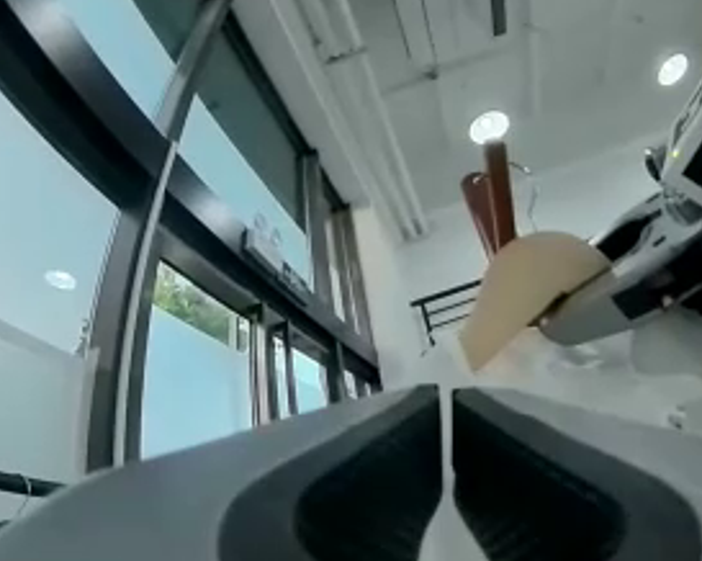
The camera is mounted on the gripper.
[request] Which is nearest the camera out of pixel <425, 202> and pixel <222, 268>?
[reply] pixel <222, 268>
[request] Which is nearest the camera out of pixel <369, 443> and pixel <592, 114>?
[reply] pixel <369, 443>
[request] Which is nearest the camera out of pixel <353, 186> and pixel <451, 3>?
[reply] pixel <451, 3>
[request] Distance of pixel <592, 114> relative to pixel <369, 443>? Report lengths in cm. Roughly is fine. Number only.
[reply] 644
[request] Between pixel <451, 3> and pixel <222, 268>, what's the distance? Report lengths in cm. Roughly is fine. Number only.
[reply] 346
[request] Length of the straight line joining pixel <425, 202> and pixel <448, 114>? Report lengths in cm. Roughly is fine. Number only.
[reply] 148
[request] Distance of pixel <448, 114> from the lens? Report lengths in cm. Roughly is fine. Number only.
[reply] 470
